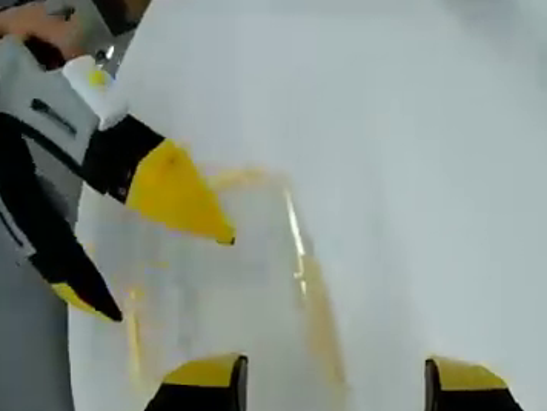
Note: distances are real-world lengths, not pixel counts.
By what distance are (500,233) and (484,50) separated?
0.801ft

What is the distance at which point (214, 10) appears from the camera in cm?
43.4

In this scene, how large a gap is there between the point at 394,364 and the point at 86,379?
0.271m

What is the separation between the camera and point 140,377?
229 mm

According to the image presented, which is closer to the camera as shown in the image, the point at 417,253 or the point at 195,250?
the point at 417,253

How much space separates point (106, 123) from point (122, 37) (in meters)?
2.355

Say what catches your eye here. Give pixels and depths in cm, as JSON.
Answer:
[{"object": "container", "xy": [225, 305], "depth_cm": 24.1}]

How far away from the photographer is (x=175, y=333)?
0.239 meters

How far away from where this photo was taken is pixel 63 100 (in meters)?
0.099

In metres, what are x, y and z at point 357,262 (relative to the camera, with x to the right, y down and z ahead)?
(0.062, 0.042, 0.233)

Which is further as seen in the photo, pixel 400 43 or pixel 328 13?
pixel 328 13

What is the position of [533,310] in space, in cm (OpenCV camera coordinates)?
(19.8, 8.2, 18.3)

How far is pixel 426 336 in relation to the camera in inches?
7.82

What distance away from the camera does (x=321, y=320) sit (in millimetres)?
221

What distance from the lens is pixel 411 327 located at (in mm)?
204

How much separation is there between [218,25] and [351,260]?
1.214ft

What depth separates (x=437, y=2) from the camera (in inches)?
14.10

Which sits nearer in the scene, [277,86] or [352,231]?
[352,231]
